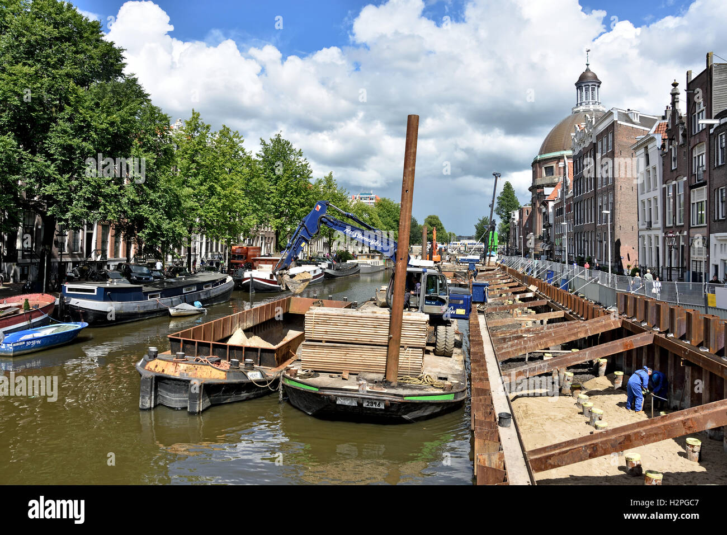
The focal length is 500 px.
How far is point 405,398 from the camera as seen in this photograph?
12.7m

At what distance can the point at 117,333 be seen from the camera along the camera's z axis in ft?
89.1

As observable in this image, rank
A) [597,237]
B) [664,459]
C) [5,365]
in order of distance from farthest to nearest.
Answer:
[597,237]
[5,365]
[664,459]

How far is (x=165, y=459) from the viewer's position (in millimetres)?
11633

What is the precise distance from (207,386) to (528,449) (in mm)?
8885

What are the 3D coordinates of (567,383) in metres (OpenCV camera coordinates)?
(6.72, 3.79, 16.44)

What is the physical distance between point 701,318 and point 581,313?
918 cm

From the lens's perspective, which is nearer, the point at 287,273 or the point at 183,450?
the point at 183,450

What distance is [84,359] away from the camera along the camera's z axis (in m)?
21.1

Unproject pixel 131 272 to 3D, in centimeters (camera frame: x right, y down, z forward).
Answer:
(-1679, 34, 3616)

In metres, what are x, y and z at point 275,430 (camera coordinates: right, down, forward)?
(-2.38, 4.42, 13.62)

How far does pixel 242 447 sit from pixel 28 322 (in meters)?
16.7

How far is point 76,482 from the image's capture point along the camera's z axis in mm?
10367

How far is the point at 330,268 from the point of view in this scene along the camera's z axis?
74125 mm

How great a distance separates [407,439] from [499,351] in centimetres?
701

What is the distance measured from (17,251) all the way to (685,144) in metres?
51.2

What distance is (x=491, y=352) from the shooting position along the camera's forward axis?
19.7 meters

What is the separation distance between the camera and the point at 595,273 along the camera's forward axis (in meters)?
33.2

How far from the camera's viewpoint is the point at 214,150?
167 feet

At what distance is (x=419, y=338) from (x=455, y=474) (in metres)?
3.88

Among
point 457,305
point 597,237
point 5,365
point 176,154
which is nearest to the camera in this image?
point 5,365

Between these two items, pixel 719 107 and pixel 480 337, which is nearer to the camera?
pixel 480 337

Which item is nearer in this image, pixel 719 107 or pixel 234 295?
pixel 719 107
